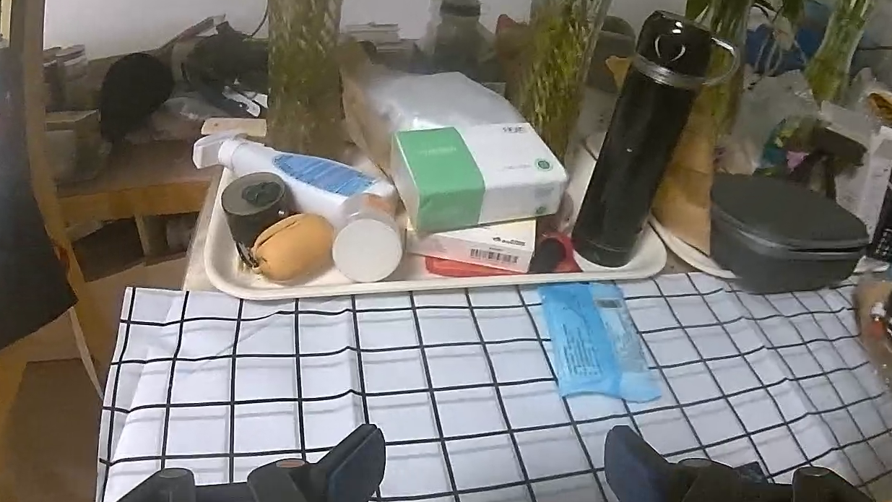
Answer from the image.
<question>Which direction of camera yaw, left or right, would bring the tan pouch closer to the middle of the image?</question>
<answer>Left.</answer>
<question>For someone behind the camera facing the same way, is the dark round tin at (256, 200) on their right-hand side?</question>
<answer>No.</answer>
<question>Starting above the spray bottle at (299, 167), does the gripper need to move right in the image to reach the black flask?</question>
<answer>Yes.</answer>
<question>Which direction, right or left, should a viewer glance to move from the black flask over to the spray bottle at (299, 167) in this picture?</question>
<answer>Left.</answer>
<question>If this photo were rotated a quarter turn clockwise, which part would the tan pouch end up in, bottom or top?</question>
<answer>Top.</answer>
<question>Which side edge of the frame is the blue soft pack closest to: right or left?</question>
<answer>Right.</answer>
